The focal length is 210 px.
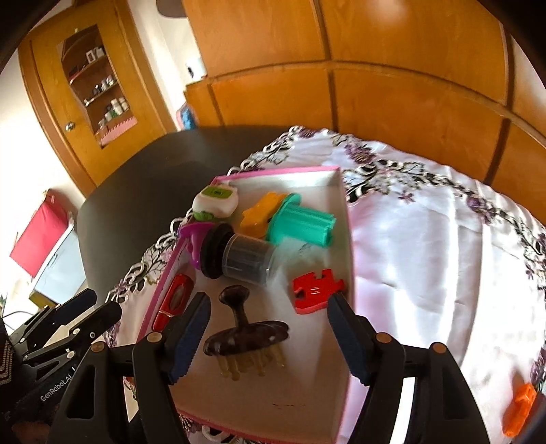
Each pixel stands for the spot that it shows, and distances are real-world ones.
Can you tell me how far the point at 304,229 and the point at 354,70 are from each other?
1.170 feet

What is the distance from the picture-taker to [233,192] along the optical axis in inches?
10.40

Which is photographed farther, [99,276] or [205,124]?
[205,124]

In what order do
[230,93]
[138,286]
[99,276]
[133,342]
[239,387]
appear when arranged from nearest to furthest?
[239,387]
[133,342]
[138,286]
[99,276]
[230,93]

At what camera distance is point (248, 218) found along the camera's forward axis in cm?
23.3

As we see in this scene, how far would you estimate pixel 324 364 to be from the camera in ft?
0.47

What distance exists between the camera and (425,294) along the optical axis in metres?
0.16

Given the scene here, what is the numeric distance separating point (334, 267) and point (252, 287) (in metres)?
0.08

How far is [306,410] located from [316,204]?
0.23m

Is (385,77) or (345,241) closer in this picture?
(345,241)

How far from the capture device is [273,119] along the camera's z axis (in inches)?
19.64

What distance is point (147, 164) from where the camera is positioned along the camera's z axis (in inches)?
21.91

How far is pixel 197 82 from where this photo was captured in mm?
547

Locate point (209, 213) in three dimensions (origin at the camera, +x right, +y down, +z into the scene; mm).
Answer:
(-68, -30, 235)

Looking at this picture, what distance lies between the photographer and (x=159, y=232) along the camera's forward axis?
0.31 metres

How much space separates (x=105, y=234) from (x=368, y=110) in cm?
62.4

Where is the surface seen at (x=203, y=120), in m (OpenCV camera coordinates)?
(-0.240, -0.434, 0.656)
